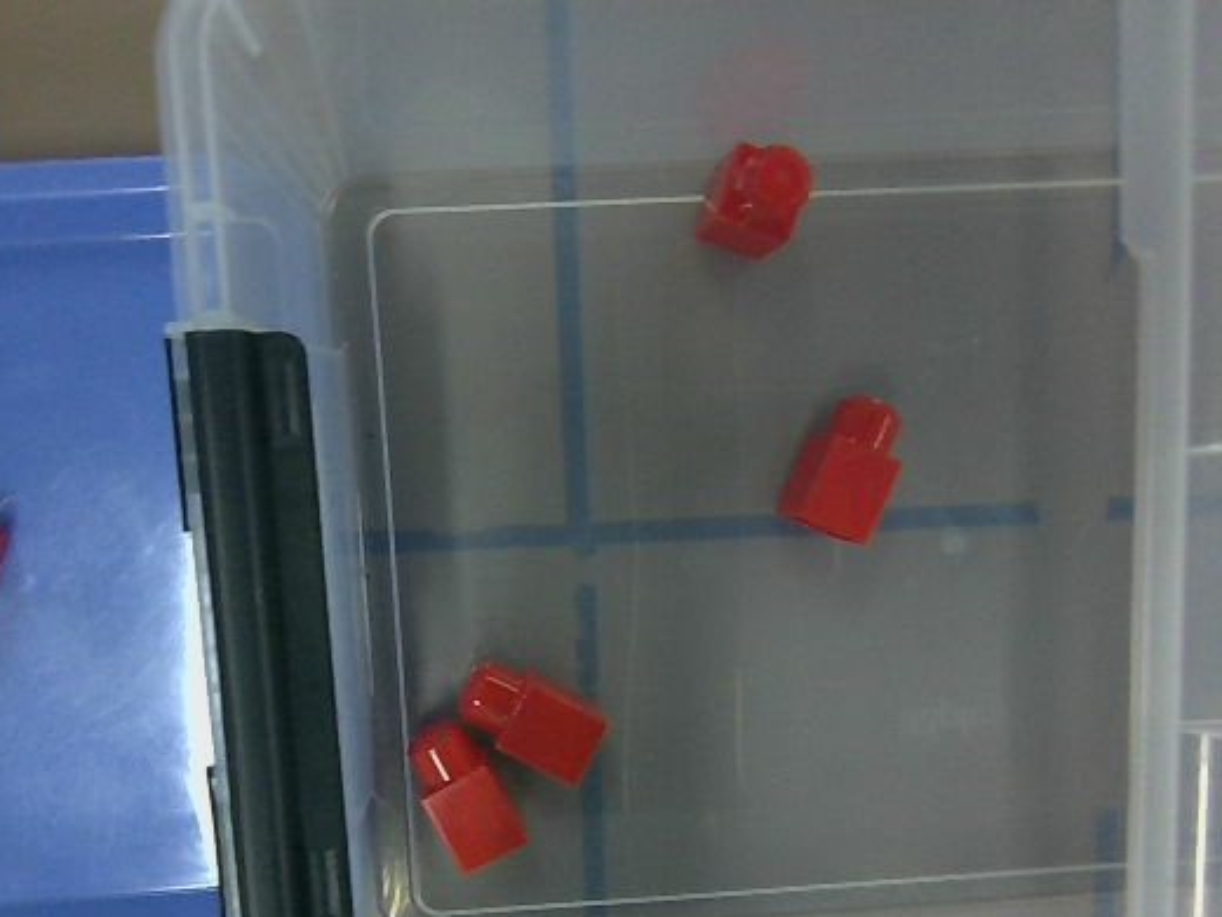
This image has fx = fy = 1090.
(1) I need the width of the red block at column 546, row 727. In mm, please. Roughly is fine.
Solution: ~33 mm
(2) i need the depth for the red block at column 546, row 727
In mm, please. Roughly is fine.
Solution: ~434 mm
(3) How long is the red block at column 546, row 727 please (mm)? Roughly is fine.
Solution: ~56 mm
